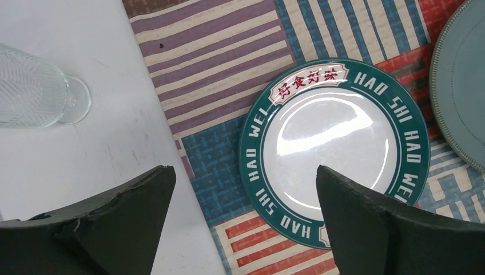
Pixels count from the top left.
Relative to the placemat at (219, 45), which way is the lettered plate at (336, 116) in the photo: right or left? right
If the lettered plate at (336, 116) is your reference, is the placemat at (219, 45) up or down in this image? up
